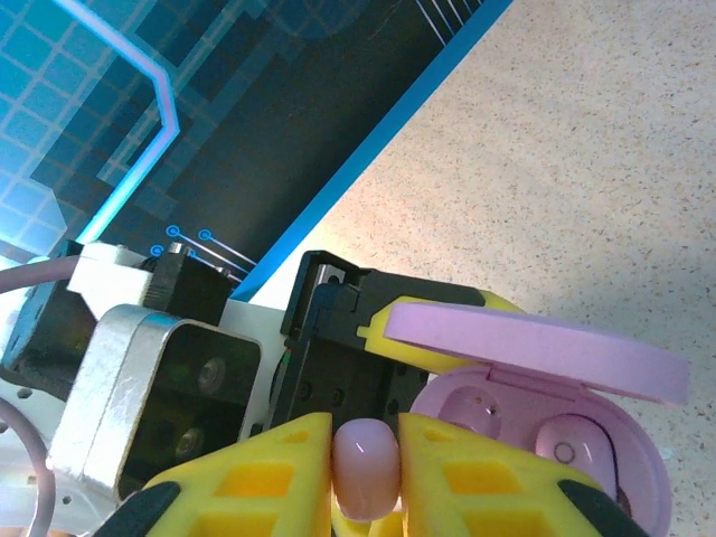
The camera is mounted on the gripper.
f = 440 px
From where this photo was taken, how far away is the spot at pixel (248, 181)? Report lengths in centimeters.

61.0 centimeters

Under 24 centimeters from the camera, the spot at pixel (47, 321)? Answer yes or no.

yes

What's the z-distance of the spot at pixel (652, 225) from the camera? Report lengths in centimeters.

33.5 centimeters

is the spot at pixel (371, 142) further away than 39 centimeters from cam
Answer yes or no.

yes

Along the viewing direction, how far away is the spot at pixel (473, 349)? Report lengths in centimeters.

7.8 centimeters

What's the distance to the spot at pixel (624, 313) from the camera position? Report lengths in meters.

0.320 meters

